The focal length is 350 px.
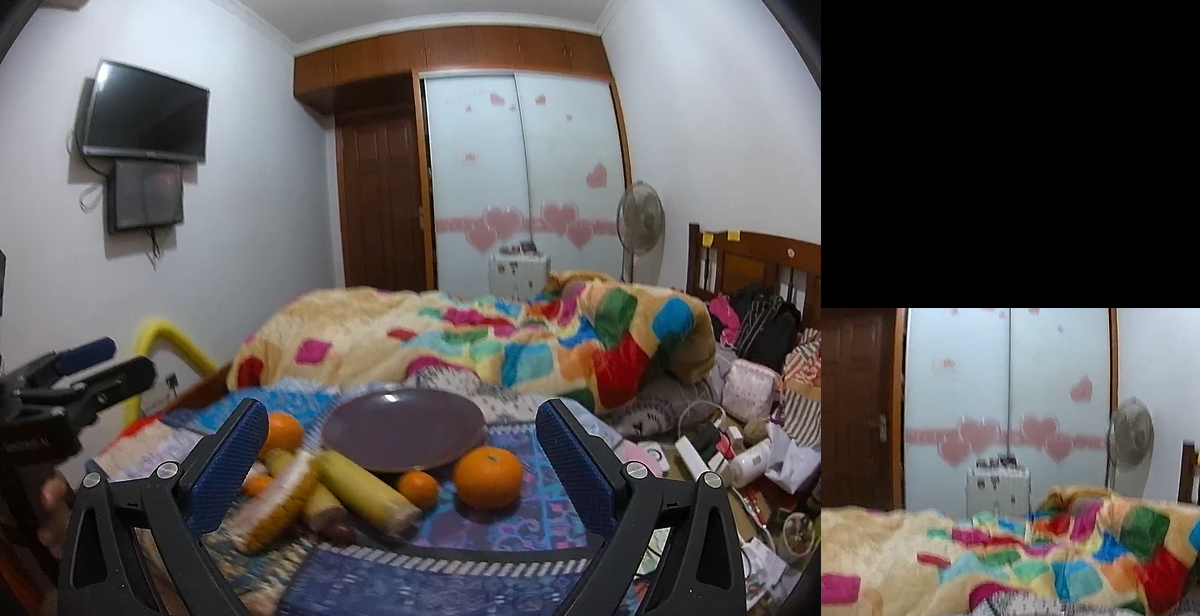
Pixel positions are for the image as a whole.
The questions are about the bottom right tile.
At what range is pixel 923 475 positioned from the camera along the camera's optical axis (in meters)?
2.183

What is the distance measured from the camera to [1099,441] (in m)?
2.482

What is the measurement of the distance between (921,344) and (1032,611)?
1996 mm

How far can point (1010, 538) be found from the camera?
1.132 meters

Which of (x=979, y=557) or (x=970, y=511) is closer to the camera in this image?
(x=979, y=557)

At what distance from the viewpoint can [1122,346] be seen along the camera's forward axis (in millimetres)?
2411

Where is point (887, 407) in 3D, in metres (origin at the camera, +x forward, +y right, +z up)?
(2.642, -0.960, 0.465)

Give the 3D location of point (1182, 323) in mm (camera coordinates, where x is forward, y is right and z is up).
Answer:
(1768, 1011, 881)

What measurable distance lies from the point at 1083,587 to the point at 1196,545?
29.5 cm

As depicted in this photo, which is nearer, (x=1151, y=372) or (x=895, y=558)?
(x=895, y=558)

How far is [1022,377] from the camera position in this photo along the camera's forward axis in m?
2.320

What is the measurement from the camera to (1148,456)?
2.126 metres

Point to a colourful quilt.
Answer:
[984,564]

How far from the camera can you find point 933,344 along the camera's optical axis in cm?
216.1

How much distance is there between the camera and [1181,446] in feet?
6.053

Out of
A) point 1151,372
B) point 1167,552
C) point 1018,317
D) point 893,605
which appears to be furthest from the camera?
point 1018,317

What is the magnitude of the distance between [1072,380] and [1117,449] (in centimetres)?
71.0

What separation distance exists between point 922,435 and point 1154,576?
175.6 cm
